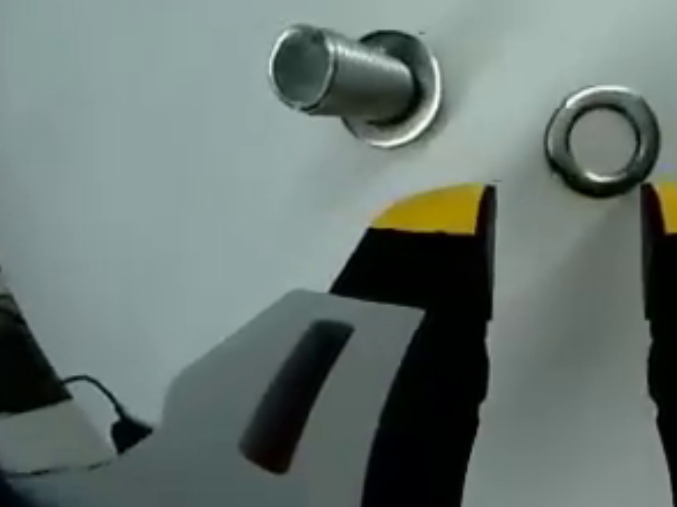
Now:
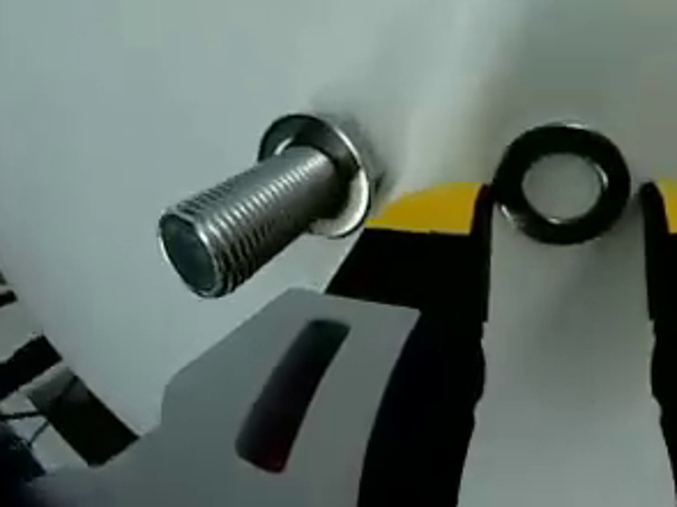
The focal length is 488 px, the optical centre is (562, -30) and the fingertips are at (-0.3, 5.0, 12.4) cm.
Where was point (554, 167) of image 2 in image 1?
[600, 123]
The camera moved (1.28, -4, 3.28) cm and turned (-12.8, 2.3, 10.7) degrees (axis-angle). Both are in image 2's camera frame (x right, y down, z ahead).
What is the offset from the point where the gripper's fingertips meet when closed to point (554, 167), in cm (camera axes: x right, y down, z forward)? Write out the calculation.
Match in image 1: (600, 123)
Lens distortion: small
With the camera's turn undone = (600, 123) rotated by (12.8, -2.3, -10.7) degrees = (596, 2)
Parallax in y = 2 - 167 = -165 px
Pixels from centre = 2 - (-30) = 32 px
Depth = (focal length × move down - pixels from centre × move ahead) / parallax = (488 × (-4) - 32 × 3.28) / (-165) = (-1952 - 104.96) / (-165) = -2056.96 / (-165) = 12.5 cm
Right of the camera ≈ -0.2 cm
Down from the camera ≈ 5.4 cm
From the fingertips = (right, down, depth) - fingertips = (-0.2, 5.4, 12.5) - (-0.3, 5.0, 12.4) = (0.1, 0.4, 0.1) cm
Is that point where the fingertips would close? yes
